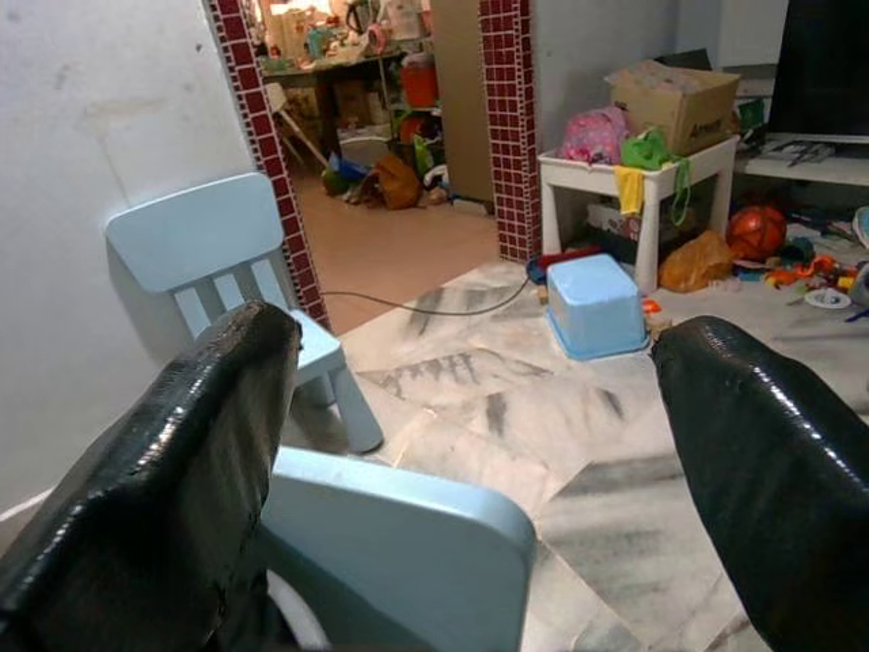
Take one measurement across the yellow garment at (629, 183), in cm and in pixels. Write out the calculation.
Actual span ≈ 13.1 cm
Opposite edges: (628, 167), (633, 213)
Span in the image = √((633 - 628)² + (213 - 167)²) = 46 px
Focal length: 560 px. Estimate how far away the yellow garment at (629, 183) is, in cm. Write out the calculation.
Distance from the camera = focal length × actual span / span in the image = 560 × 13.1 / 46 = 159.5 cm
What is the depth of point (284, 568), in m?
0.40
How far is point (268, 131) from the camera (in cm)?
128.6
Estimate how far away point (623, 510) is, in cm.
105.9
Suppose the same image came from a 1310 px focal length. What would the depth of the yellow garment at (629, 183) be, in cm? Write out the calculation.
Distance from the camera = focal length × actual span / span in the image = 1310 × 13.1 / 46 = 373.1 cm
